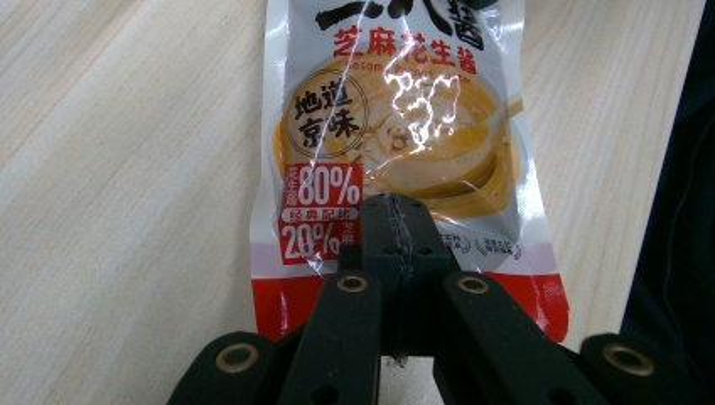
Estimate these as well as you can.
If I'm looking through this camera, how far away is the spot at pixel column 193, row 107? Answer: Looks like 11.5 centimetres.
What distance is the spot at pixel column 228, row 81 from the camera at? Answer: Roughly 11.8 centimetres from the viewpoint.
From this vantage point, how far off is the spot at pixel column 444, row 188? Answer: About 10.7 centimetres from the camera.
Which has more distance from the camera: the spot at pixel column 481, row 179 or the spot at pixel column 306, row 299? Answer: The spot at pixel column 481, row 179 is further.
